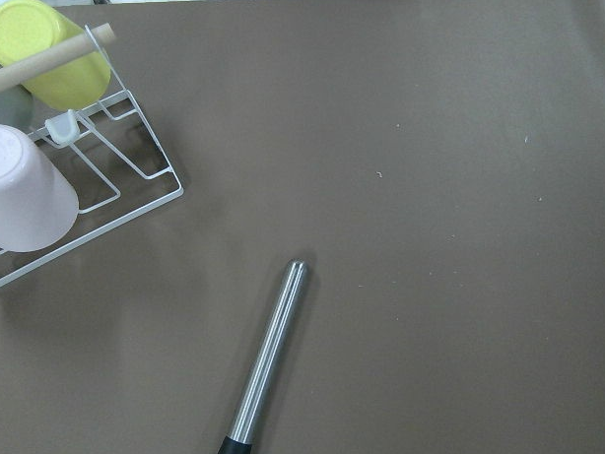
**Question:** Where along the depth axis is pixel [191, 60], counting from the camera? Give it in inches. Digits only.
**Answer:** 20.6

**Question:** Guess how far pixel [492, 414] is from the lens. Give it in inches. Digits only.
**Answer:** 17.3

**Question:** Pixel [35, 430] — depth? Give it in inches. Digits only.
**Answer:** 16.1

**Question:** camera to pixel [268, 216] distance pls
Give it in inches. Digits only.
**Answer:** 18.8

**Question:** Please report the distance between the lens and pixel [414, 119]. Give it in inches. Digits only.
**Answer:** 20.5

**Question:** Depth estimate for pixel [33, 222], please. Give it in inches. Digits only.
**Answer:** 13.6

